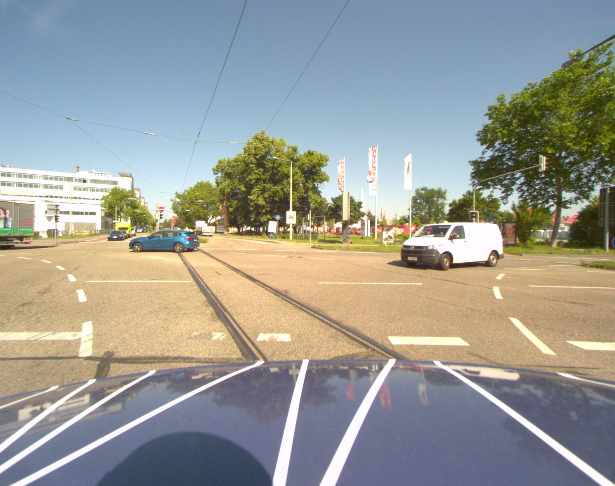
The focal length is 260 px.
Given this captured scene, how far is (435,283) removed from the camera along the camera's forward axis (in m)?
8.72

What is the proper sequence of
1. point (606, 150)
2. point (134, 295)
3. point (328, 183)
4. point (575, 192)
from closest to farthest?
1. point (134, 295)
2. point (606, 150)
3. point (575, 192)
4. point (328, 183)

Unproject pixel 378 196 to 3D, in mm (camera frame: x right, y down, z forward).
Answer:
(9905, -6544, 35430)

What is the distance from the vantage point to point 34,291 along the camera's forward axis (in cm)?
680

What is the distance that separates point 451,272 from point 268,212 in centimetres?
4622

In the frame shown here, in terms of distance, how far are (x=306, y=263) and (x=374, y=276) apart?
3.86m

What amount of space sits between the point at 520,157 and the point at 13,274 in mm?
31413

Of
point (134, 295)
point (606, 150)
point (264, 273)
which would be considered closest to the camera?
point (134, 295)

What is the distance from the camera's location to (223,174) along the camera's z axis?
68616 mm

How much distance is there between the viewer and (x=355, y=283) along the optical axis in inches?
334

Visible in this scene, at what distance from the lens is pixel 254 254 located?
1681cm

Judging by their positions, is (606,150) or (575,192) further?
(575,192)

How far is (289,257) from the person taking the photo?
49.2 feet

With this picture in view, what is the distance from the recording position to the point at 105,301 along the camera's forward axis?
19.4 ft

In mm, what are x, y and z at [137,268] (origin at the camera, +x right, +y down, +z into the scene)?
(-7013, 1055, 10492)

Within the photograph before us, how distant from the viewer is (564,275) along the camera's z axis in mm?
10534

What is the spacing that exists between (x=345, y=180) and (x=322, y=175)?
14.3m

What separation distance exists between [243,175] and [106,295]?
72.2 meters

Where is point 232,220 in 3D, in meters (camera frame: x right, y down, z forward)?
(-21.83, -6.66, 73.91)

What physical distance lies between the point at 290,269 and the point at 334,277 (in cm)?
206

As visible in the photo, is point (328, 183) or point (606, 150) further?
point (328, 183)

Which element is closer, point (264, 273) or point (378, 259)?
point (264, 273)

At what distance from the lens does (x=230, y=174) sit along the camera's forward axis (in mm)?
72010
